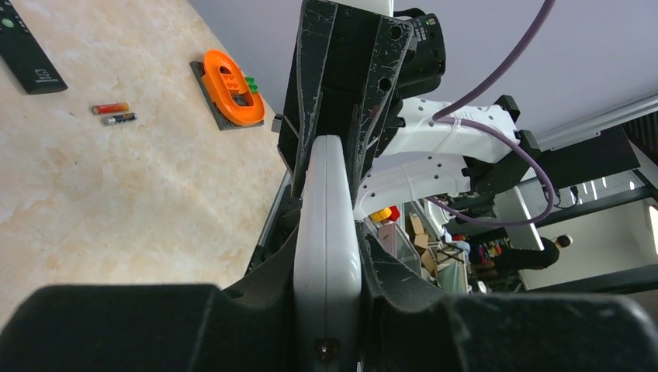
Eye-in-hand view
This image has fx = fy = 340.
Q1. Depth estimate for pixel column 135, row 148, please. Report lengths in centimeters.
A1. 43.0 cm

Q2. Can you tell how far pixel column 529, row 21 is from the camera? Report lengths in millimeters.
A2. 647 mm

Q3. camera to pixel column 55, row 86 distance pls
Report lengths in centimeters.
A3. 35.8 cm

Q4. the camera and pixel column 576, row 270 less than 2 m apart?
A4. no

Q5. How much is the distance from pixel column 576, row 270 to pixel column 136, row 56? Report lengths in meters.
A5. 5.480 m

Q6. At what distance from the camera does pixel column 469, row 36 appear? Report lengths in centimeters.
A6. 67.4 cm

